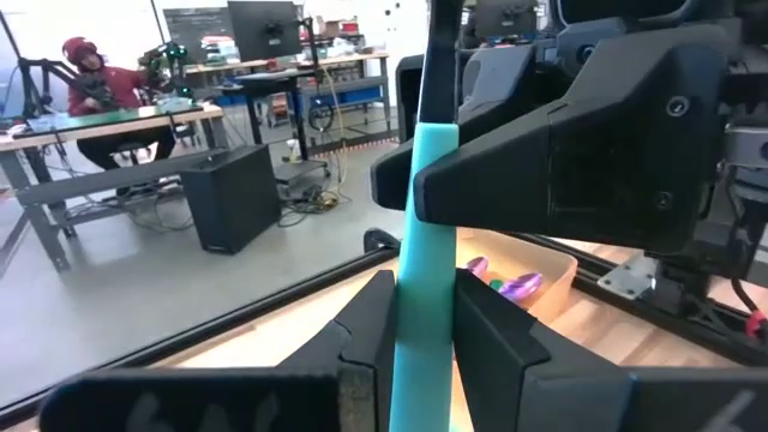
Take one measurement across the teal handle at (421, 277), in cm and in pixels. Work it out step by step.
Physical size ≈ 1.4 cm
Edge pixels: (398, 276), (453, 279)
Size in the image = √((453 − 398)² + (279 − 276)²) = 55 px
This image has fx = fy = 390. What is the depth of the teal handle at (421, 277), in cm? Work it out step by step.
Depth = focal length × physical size ÷ size in the image = 390 × 1.4 ÷ 55 = 9.9 cm
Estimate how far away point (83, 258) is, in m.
2.725
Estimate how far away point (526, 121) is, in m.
0.095
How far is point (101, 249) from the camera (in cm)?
284.4
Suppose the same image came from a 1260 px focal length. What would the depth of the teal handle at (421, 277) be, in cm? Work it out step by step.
Depth = focal length × physical size ÷ size in the image = 1260 × 1.4 ÷ 55 = 32.1 cm
